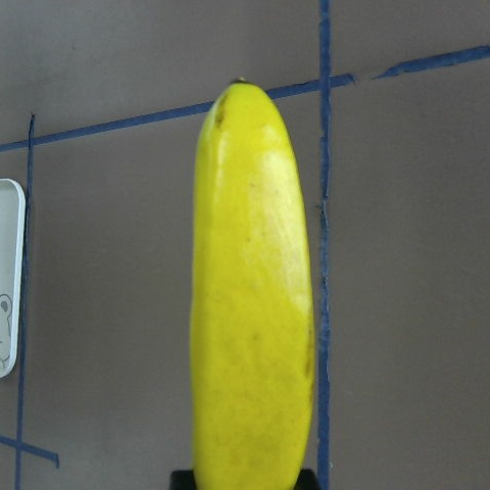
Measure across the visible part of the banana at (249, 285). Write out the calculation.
Physical span ≈ 3.1 cm
Edges: (193, 285), (310, 285)
Span in the image = 310 − 193 = 117 px
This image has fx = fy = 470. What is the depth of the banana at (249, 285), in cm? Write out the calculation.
Depth = focal length × physical span / span in the image = 470 × 3.1 / 117 = 12.5 cm
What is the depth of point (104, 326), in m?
0.54
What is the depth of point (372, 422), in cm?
38.1
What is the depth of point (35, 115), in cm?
63.1
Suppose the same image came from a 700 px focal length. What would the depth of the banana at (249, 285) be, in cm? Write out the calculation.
Depth = focal length × physical span / span in the image = 700 × 3.1 / 117 = 18.5 cm
